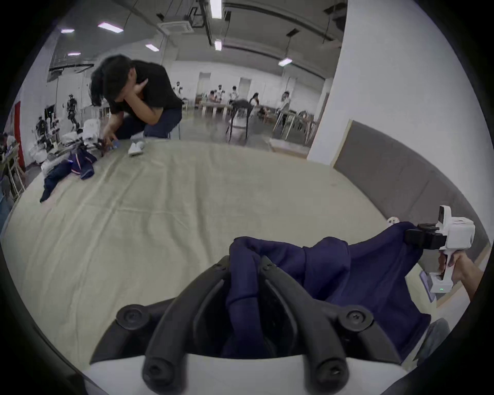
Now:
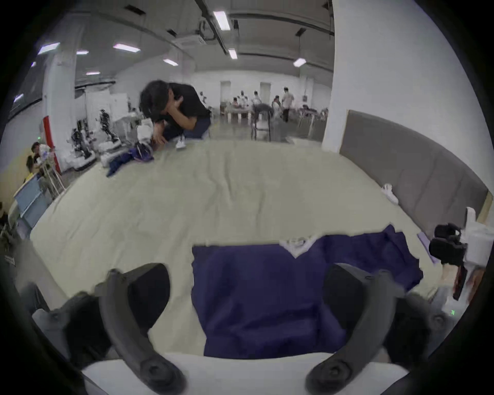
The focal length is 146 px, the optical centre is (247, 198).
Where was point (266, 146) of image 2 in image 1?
[249, 153]
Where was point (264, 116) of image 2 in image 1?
[241, 113]
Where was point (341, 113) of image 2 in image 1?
[336, 120]
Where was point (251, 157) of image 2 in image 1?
[234, 175]
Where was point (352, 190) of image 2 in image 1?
[366, 231]
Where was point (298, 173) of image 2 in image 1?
[304, 208]
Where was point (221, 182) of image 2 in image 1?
[188, 238]
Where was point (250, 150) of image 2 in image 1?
[232, 161]
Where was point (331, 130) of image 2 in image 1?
[321, 137]
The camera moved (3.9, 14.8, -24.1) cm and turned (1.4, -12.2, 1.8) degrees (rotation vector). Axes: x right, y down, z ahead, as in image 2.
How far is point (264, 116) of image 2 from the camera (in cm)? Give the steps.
Same point in image 1: (241, 113)
Lens distortion: too large to triangulate
Depth by eye ≈ 287.5 cm
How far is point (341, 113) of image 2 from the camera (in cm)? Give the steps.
Same point in image 1: (336, 120)
Lens distortion: too large to triangulate
Depth by eye ≈ 108.4 cm
